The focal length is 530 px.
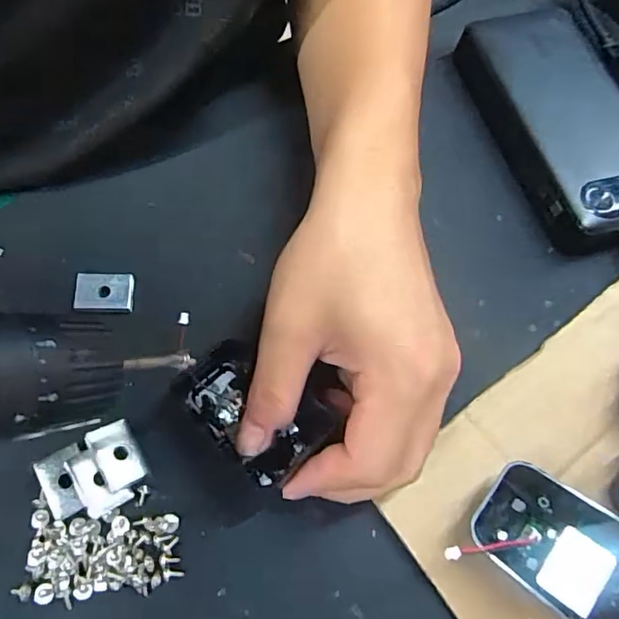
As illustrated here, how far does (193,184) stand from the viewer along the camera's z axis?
302mm

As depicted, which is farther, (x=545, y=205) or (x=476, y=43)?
(x=476, y=43)

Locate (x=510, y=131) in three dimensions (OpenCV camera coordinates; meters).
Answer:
(0.116, -0.106, 0.331)

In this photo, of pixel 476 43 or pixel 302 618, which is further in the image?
pixel 476 43

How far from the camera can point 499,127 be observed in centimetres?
33.7

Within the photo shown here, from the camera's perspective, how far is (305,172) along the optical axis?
0.300 metres

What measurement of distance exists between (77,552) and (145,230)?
0.164 m

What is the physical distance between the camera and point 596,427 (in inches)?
10.74

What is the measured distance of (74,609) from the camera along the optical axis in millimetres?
211

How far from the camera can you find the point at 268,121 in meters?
0.312

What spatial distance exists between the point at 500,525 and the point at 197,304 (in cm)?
17.5

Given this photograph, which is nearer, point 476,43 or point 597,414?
point 597,414

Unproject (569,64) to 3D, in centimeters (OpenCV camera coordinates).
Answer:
(15.4, -14.9, 34.2)

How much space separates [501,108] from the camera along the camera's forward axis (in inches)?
13.21

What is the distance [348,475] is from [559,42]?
0.986 ft

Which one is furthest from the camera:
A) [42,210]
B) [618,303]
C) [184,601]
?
[618,303]

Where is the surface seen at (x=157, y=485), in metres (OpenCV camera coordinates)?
(-0.070, 0.079, 0.234)

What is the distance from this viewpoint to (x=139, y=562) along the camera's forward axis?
0.219m

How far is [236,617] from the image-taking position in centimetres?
22.0

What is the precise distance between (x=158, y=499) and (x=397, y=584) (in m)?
0.109

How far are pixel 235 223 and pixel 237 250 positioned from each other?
0.055ft

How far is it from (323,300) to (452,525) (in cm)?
11.6

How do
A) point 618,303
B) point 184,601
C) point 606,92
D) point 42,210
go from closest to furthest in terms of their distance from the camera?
point 184,601
point 42,210
point 618,303
point 606,92
